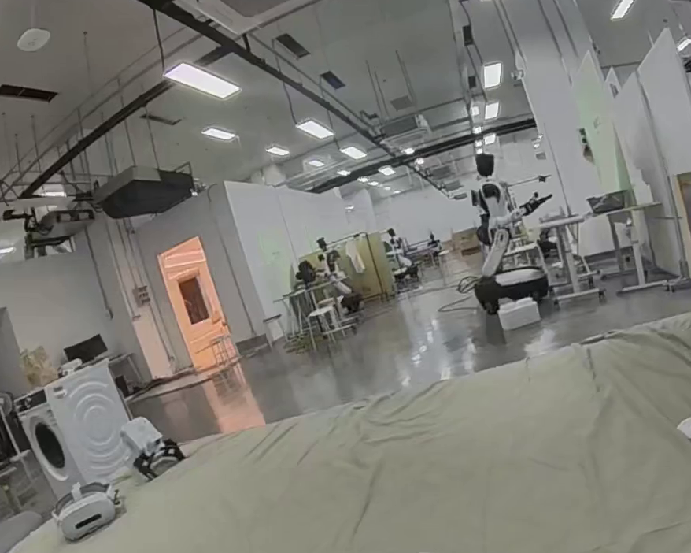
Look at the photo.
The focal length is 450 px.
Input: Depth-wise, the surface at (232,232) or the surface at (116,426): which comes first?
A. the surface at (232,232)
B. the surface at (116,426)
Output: B.
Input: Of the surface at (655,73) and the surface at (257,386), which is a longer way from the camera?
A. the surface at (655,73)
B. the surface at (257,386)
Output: B.
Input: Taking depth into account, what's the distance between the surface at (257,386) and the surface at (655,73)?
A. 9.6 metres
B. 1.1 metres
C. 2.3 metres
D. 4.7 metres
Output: D.
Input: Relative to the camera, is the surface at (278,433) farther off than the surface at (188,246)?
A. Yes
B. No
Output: B.
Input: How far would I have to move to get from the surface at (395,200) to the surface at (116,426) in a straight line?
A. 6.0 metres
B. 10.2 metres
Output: A.
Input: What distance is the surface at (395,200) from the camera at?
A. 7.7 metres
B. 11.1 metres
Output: A.
